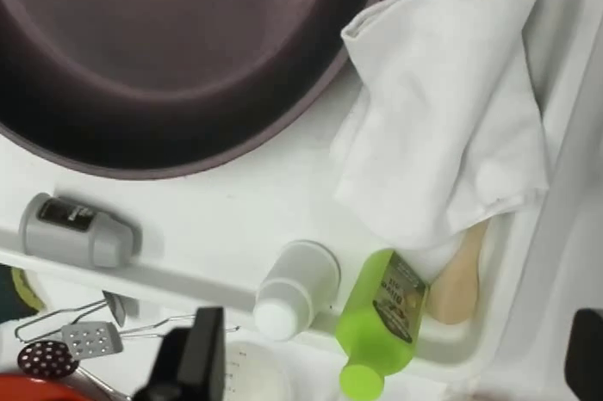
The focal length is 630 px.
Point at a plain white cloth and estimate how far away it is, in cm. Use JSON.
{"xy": [442, 92], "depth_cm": 30.0}
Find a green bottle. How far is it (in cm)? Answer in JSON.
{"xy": [382, 317], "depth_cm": 34.5}
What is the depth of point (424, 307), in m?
0.396
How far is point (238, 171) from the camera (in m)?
0.417
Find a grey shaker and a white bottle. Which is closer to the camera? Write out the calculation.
Grey shaker: pixel (77, 230), depth ~ 42.9 cm
White bottle: pixel (297, 286), depth ~ 37.8 cm
Compare the depths: 37.8 < 42.9
Closer to the camera: white bottle
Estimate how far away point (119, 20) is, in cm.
39.7
